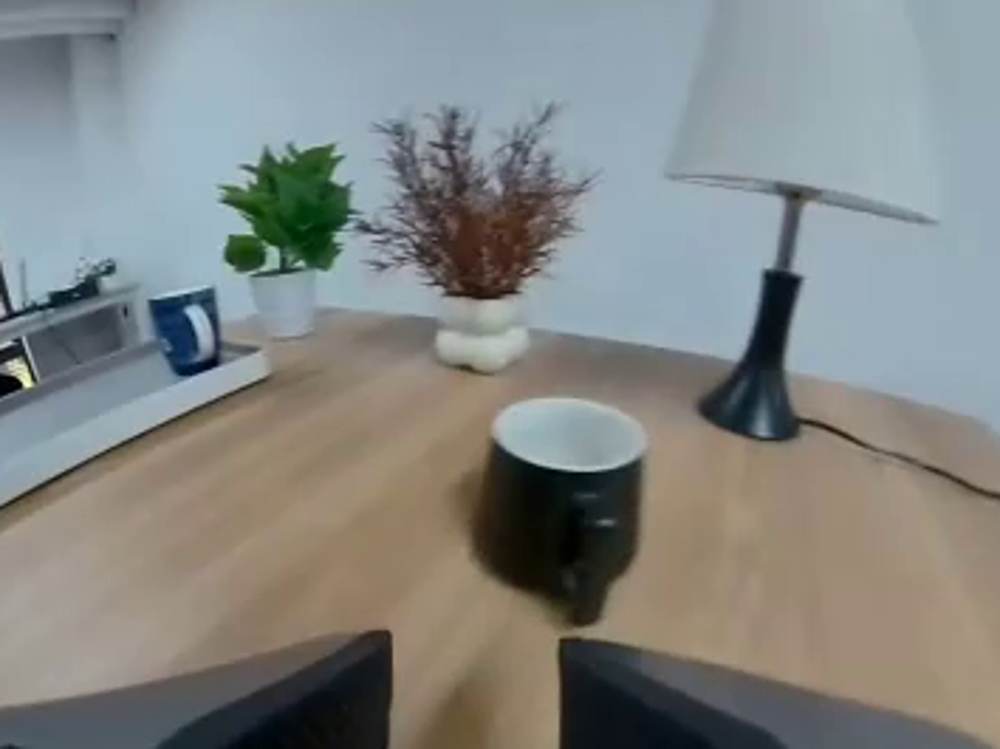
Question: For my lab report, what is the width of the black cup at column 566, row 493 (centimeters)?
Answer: 6.8

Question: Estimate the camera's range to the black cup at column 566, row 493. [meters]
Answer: 0.170

